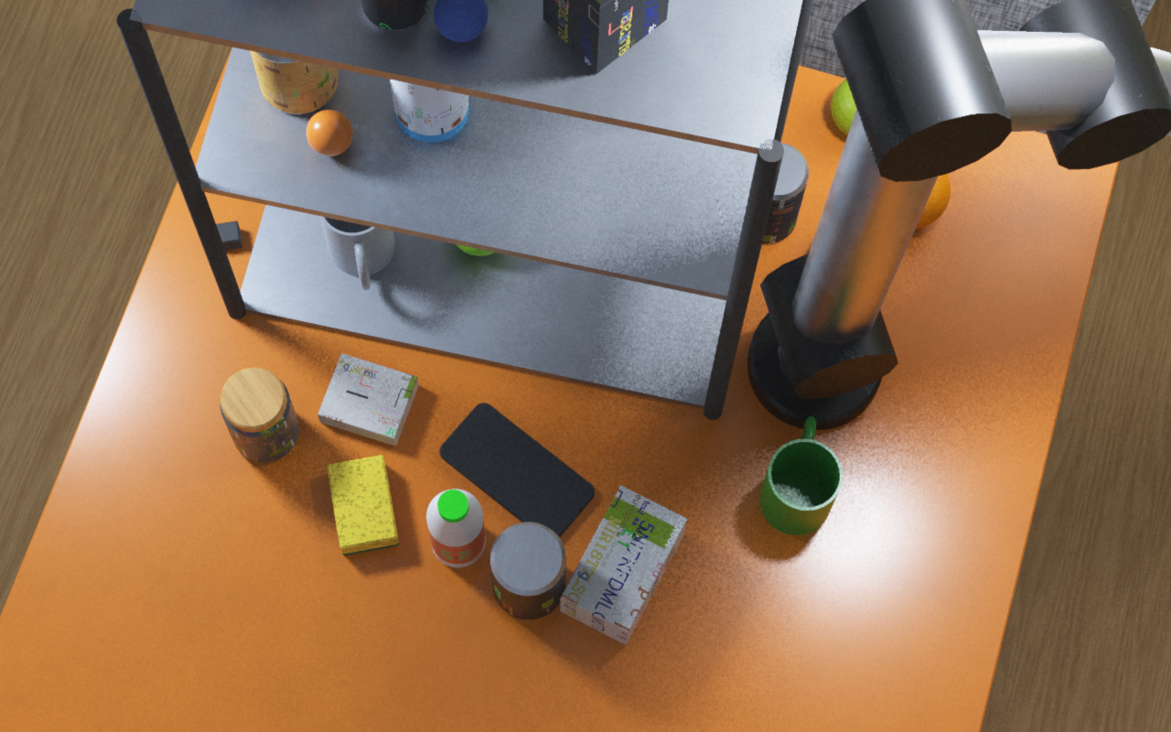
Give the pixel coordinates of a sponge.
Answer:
(362,505)

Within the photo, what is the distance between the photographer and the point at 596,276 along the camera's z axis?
2301 millimetres

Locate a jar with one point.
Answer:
(259, 414)

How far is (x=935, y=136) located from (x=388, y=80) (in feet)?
2.005

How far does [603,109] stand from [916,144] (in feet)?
0.799

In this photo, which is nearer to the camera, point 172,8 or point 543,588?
point 172,8

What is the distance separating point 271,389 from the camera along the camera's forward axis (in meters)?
2.147

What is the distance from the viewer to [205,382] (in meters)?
2.265

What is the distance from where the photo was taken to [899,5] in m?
1.638

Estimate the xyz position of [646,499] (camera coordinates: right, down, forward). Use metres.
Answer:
(0.061, 0.134, 2.167)

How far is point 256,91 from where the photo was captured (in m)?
2.025

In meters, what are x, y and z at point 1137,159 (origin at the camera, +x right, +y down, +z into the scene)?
(0.868, -0.325, 3.391)

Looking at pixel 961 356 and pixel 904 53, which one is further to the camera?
pixel 961 356

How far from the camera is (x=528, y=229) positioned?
198.2 cm

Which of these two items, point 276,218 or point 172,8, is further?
point 276,218

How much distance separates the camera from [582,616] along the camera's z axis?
215.8cm

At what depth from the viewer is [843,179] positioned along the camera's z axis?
1809 mm

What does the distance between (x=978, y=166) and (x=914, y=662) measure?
0.560 m

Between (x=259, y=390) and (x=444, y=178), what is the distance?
0.314 m
